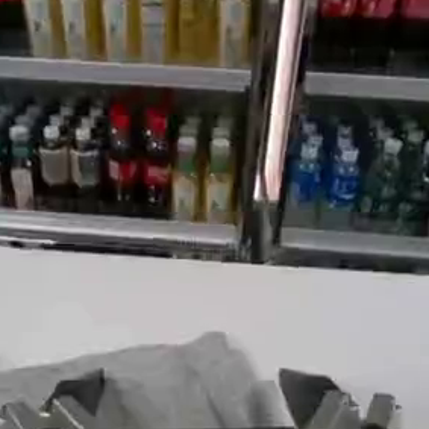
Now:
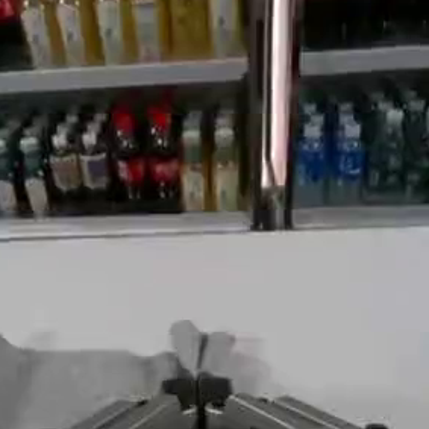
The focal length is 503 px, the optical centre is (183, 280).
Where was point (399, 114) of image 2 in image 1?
[397, 144]
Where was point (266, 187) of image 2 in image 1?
[257, 201]
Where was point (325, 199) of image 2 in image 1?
[316, 220]
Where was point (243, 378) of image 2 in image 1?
out of view
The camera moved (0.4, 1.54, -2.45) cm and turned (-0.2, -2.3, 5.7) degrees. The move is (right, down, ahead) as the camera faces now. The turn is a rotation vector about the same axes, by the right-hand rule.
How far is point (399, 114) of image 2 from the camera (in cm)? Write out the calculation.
Match in image 1: (397, 144)
Lens distortion: small
Without the rotation = (397, 144) rotated by (0.2, 2.3, -5.7) degrees = (406, 118)
Disparity in x = 406 - 399 = 7 px, too small to triangulate
Depth ≈ 100.8 cm
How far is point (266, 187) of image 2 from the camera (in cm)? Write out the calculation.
Match in image 1: (257, 201)
Lens distortion: small
Without the rotation = (257, 201) rotated by (0.2, 2.3, -5.7) degrees = (269, 191)
Disparity in y = 191 - 187 = 4 px, too small to triangulate
Depth ≈ 101.4 cm
